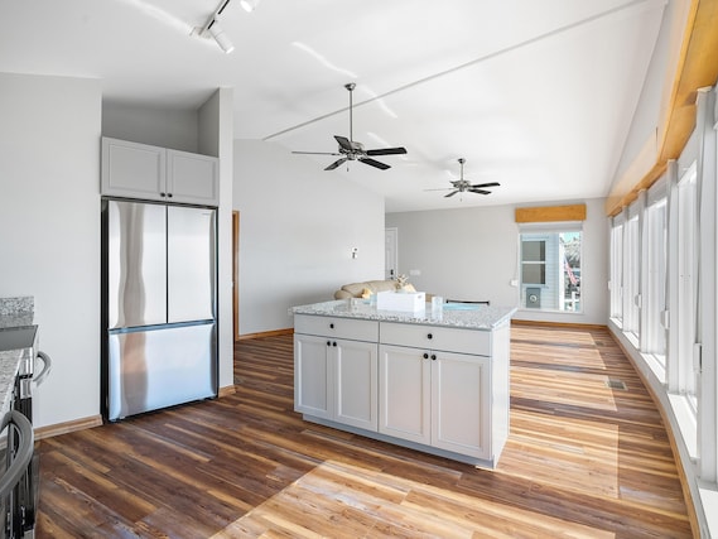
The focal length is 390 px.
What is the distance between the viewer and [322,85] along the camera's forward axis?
395 cm

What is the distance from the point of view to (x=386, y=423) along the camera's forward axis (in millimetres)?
2619

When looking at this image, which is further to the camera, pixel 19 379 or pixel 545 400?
pixel 545 400

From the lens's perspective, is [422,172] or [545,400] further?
[422,172]

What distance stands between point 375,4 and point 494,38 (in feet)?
3.30

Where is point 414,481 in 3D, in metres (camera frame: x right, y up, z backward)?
(0.32, -1.21, -2.21)

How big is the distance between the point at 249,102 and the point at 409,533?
171 inches

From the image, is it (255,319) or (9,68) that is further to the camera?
(255,319)

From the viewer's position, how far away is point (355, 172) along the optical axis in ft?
24.4

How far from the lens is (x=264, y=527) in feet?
6.14

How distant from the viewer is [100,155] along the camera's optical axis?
124 inches

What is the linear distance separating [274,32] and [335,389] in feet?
8.82

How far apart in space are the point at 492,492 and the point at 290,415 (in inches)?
67.7

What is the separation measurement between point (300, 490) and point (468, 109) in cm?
394

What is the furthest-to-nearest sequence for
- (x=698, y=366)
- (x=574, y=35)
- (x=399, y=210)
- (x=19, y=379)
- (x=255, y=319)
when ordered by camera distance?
1. (x=399, y=210)
2. (x=255, y=319)
3. (x=574, y=35)
4. (x=698, y=366)
5. (x=19, y=379)

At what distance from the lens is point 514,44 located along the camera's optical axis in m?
3.06

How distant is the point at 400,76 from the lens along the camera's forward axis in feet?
12.1

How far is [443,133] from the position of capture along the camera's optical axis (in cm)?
496

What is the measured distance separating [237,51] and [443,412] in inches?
124

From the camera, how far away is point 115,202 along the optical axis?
3.17 meters

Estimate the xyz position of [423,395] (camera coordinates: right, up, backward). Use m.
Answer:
(0.41, -0.80, -2.46)

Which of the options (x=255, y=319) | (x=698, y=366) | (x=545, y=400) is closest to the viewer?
(x=698, y=366)

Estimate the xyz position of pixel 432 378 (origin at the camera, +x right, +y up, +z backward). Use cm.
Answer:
(46, -68, -242)
